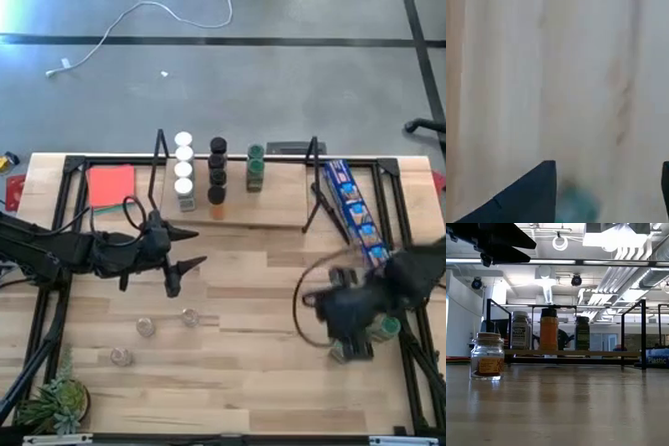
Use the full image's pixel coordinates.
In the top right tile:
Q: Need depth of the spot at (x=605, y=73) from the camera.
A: 29.9 cm
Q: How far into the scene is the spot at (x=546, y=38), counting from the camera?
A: 31.2 cm
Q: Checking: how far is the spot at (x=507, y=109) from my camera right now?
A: 31.9 cm
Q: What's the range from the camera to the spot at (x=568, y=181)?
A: 30.4 cm
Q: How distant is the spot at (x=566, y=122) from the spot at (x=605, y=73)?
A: 6.3 cm
